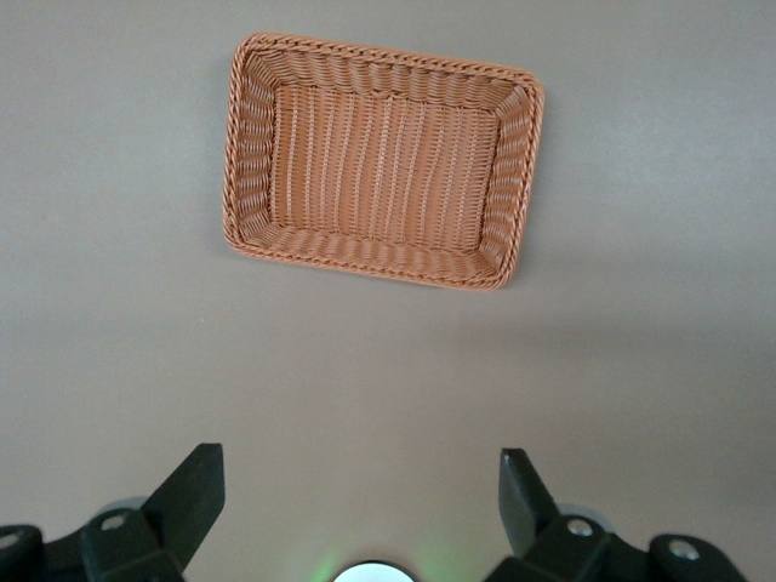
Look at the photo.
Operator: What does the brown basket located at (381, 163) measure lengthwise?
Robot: around 34.4 cm
